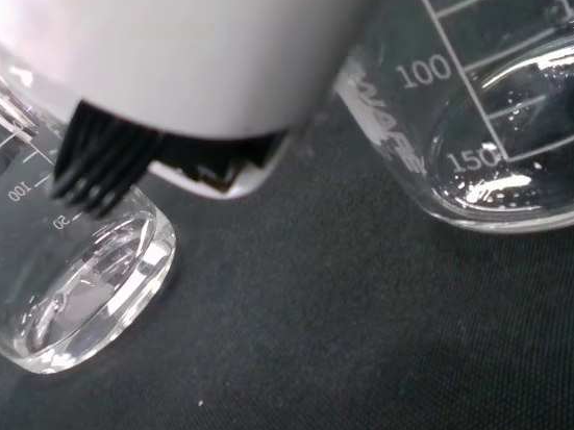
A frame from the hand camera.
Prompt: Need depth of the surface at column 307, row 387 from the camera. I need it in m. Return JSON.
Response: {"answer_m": 0.117}

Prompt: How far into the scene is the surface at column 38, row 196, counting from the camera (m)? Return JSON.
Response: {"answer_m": 0.211}

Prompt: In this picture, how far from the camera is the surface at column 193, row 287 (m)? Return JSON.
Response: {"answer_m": 0.172}

